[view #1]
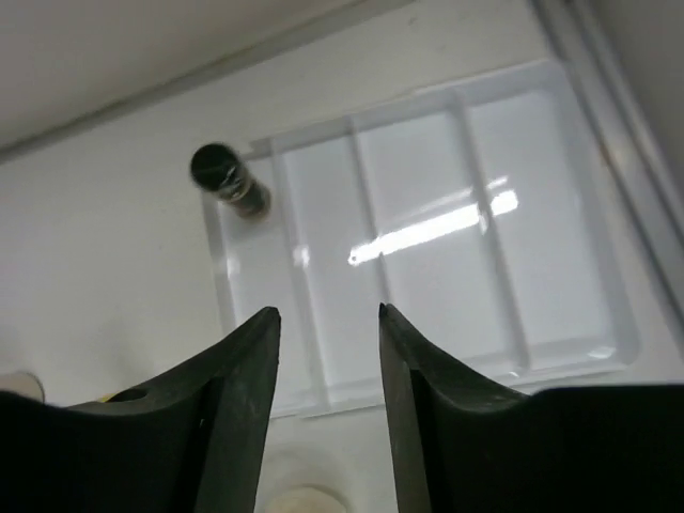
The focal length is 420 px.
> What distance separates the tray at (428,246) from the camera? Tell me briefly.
39.4 cm, roughly.
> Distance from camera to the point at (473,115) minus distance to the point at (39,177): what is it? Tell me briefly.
Approximately -7.1 cm.
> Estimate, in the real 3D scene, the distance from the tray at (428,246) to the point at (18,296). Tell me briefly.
It comes to 44.2 cm.
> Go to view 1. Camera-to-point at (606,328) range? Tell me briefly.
About 36.3 cm from the camera.
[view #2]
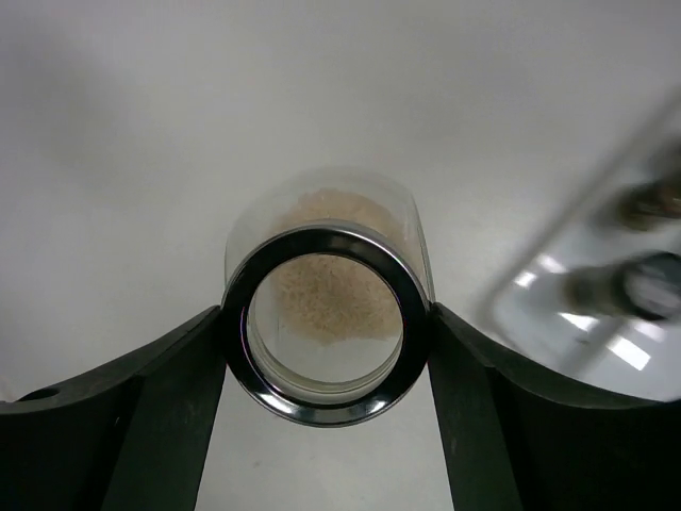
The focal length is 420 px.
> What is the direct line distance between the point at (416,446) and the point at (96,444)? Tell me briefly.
Estimated: 30.7 cm.
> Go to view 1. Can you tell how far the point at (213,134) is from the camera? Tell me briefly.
About 44.5 cm from the camera.
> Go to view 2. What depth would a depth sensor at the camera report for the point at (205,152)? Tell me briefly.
The point at (205,152) sits about 37.3 cm away.
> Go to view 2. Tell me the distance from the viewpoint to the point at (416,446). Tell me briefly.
It's about 33.4 cm away.
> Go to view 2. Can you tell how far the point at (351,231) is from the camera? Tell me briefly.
Close to 12.9 cm.
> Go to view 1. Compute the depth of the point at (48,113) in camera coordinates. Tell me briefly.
The point at (48,113) sits about 47.0 cm away.
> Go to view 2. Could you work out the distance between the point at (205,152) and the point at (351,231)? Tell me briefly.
About 28.7 cm apart.
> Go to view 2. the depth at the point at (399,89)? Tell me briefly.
35.4 cm or so.
